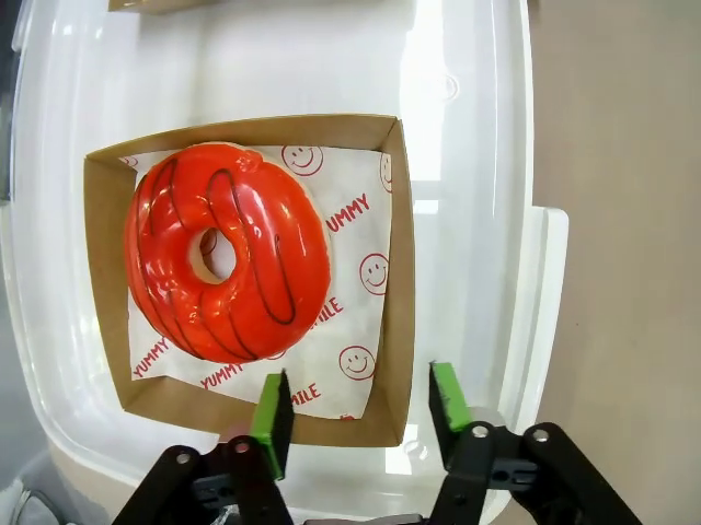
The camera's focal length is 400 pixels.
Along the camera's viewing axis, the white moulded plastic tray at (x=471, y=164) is 15 centimetres out.
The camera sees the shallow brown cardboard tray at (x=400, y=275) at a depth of 16 centimetres.
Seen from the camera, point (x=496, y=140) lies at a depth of 15 centimetres.
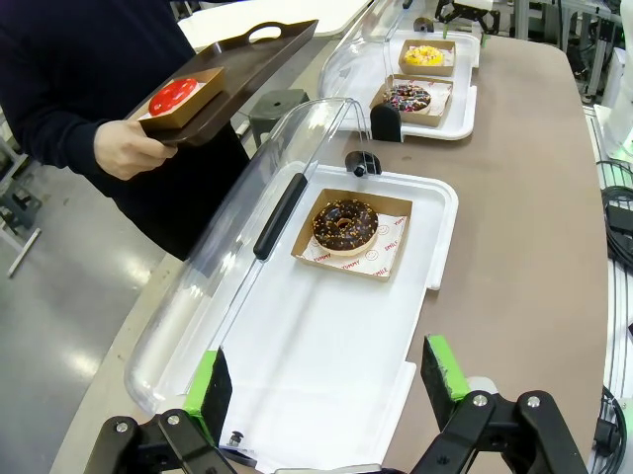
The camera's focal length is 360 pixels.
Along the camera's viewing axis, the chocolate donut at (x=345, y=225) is 50 centimetres out.
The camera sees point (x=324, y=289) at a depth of 48 centimetres.
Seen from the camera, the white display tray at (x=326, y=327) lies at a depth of 45 centimetres.
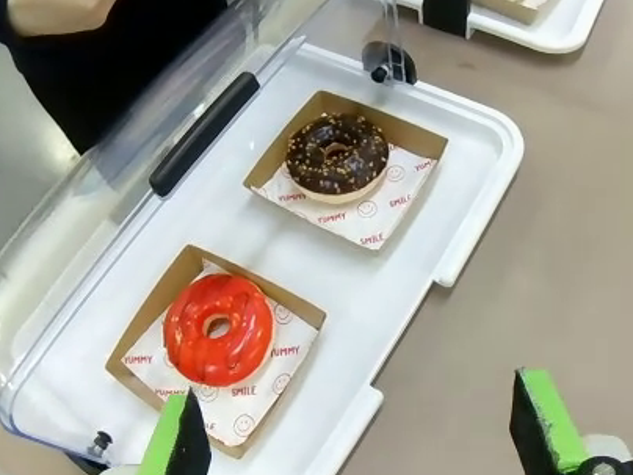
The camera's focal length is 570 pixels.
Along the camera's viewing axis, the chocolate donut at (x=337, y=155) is 49 centimetres out.
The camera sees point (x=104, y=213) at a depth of 33 centimetres.
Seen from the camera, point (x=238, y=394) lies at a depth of 44 centimetres.
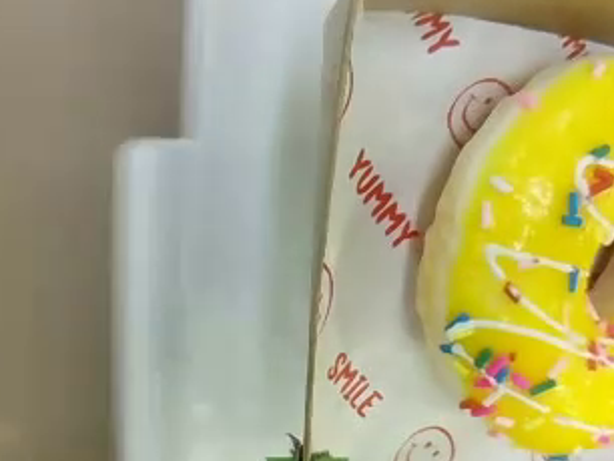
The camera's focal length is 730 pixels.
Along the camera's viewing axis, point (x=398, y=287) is 19 centimetres out.
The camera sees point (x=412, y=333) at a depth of 19 centimetres.
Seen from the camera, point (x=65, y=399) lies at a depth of 21 centimetres.
